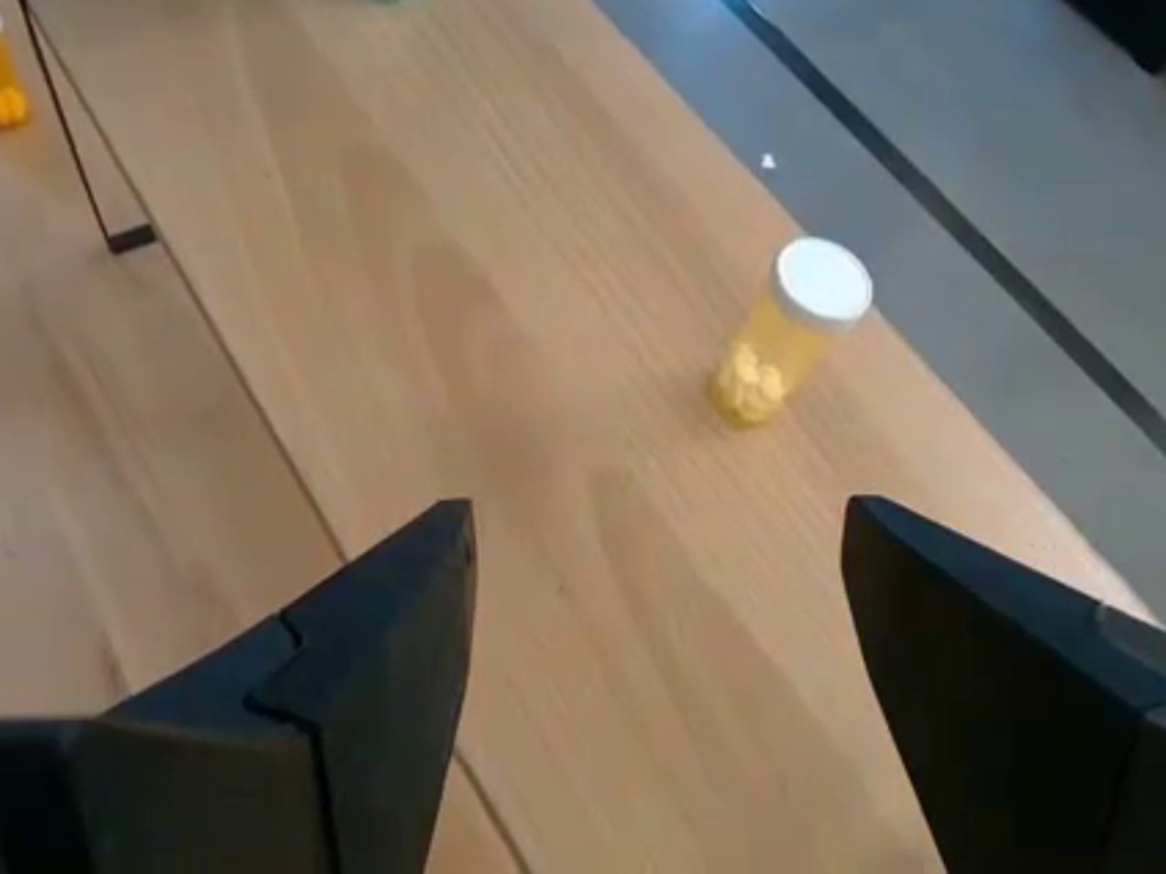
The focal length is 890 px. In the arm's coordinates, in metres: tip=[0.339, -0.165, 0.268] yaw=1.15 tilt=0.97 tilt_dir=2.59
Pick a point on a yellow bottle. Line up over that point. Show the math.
Yellow bottle: pixel (785, 325)
Going straight down, the gripper lands at: (531, 754)
Gap right in the image: about 0.057 m
Gap up in the image: about 0.100 m
Image right, in the arm's axes = (cos(yaw), sin(yaw)) = (cos(1.15), sin(1.15)) = (0.408, 0.913)
Image up, in the arm's axes = (-sin(yaw), cos(yaw)) = (-0.913, 0.408)
Move = gap right * image right + gap up * image up = 0.057 * (0.408, 0.913) + 0.100 * (-0.913, 0.408) = (-0.068, 0.093) m
Target = tip + move = (0.339, -0.165) + (-0.068, 0.093) = (0.271, -0.072) m
Length of the move = sqrt((-0.068)^2 + 0.093^2) = 0.115 m
Lined up before the move (within 0.02 m)? 0.115 >= 0.02, so no
